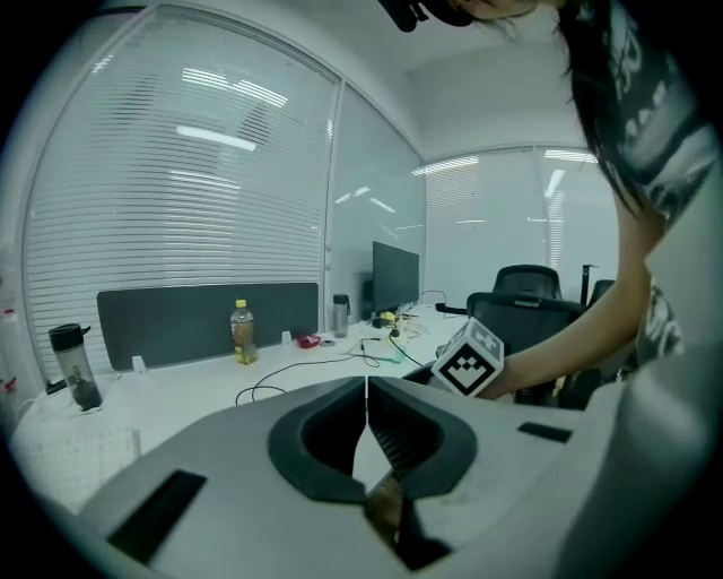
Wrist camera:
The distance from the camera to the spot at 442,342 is 76 cm.
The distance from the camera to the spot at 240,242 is 52 cm.
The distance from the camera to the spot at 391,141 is 117 cm.
